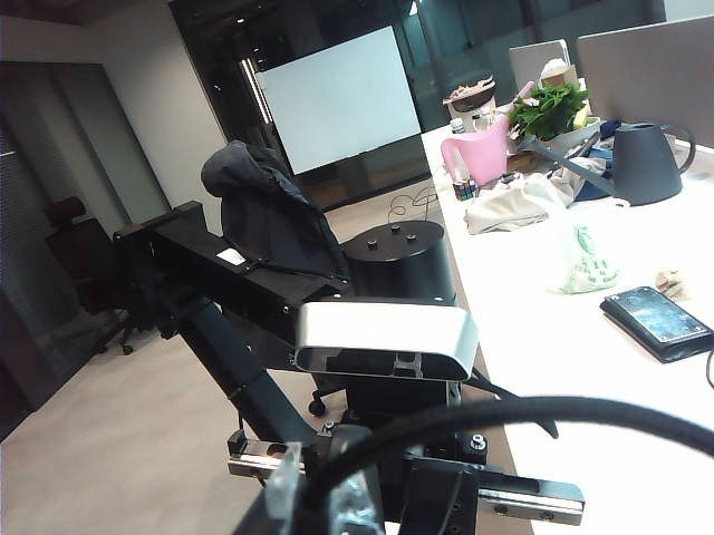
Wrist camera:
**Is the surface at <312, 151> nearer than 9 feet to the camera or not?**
nope

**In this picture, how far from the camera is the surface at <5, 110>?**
approximately 11.9 feet

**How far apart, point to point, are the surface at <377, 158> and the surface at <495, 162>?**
approximately 10.7 feet

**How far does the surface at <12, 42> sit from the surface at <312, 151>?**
approximately 8.0 feet

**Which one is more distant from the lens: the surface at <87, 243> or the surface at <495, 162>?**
the surface at <87, 243>

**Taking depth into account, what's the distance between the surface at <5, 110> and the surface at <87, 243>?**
approximately 3.7 feet

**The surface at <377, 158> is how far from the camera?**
approximately 16.0 feet

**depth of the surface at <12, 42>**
approximately 12.6 feet

